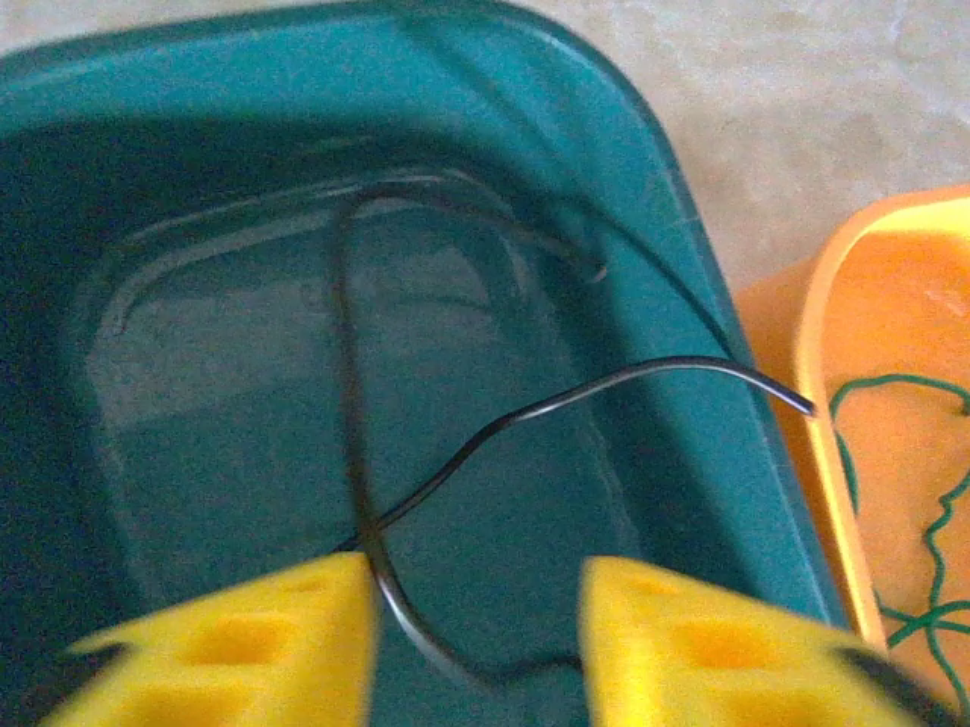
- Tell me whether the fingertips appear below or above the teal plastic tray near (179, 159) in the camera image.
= below
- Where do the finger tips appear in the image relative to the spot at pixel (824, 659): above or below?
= above
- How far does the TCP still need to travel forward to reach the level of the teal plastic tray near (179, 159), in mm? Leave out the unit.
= 81
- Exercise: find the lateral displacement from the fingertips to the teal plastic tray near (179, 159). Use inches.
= 2.9 to the left
